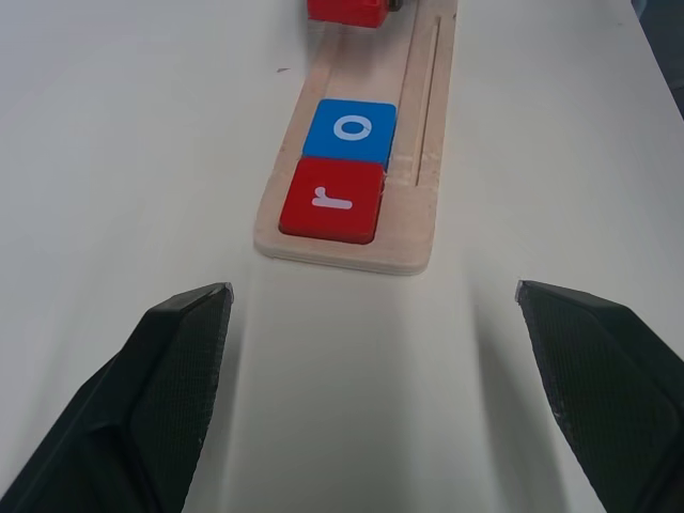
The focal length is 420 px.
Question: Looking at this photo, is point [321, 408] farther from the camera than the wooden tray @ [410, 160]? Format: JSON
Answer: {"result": false}

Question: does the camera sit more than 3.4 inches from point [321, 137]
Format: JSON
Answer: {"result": true}

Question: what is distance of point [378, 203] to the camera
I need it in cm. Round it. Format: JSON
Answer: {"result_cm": 13}

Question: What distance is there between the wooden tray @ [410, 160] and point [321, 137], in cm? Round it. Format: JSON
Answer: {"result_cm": 3}

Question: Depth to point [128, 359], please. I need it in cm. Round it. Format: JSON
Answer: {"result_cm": 7}

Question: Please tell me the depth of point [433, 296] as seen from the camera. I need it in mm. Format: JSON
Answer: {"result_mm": 125}

